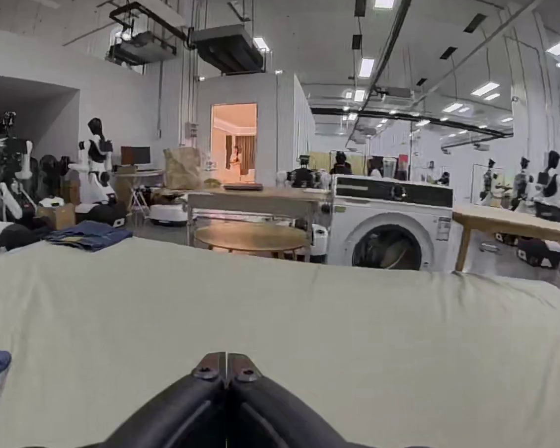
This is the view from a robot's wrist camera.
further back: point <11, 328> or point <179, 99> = point <179, 99>
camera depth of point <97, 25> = 14 feet
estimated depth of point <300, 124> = 22 feet
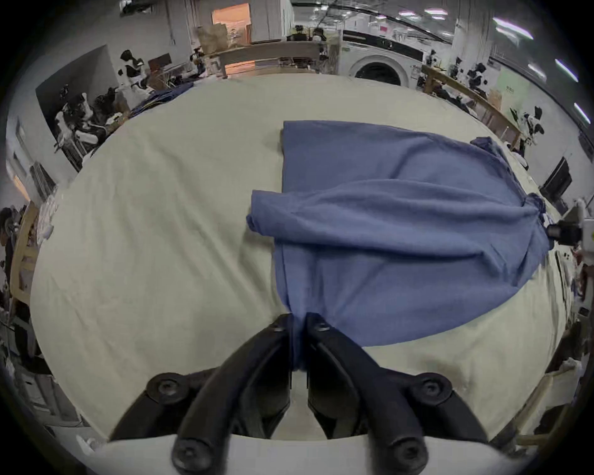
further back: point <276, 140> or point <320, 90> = point <320, 90>
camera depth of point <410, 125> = 1 foot
